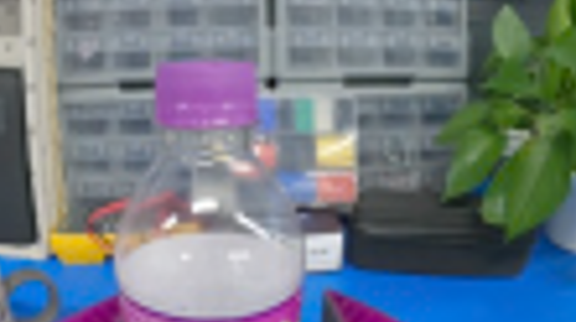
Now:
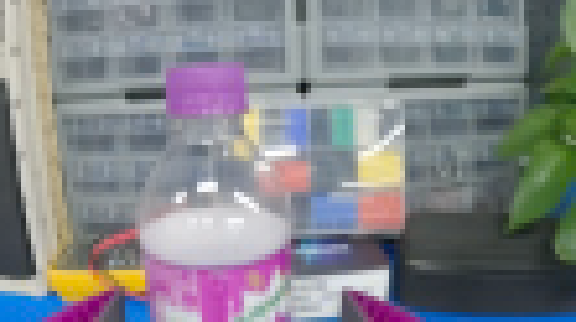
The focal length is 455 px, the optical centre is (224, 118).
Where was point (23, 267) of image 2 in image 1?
[26, 234]
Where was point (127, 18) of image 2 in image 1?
[123, 19]
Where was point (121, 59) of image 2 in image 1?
[117, 54]
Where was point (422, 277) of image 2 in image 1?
[372, 241]
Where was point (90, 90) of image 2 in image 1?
[89, 80]
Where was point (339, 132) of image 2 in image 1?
[301, 120]
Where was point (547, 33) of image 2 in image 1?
[494, 43]
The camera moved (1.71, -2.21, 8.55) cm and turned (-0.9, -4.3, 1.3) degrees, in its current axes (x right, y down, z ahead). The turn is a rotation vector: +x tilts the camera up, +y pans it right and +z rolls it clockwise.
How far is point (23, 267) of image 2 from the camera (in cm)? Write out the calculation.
Same point in image 1: (26, 234)
Lens distortion: too large to triangulate
Estimated depth: about 43.3 cm
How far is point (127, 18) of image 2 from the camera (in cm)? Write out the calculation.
Same point in image 1: (123, 19)
Lens distortion: small
With the camera's turn undone = (123, 19) rotated by (0.9, 4.3, -1.3) degrees = (156, 15)
Shift in x = 156 - 127 = 29 px
Pixels from centre = 156 - 224 = -68 px
Depth = (focal length * move right - pixels from centre * move ahead) / shift = (455 * 1.71 - (-68) * 8.55) / 29 = (778.05 - (-581.4)) / 29 = 1359.45 / 29 = 46.9 cm
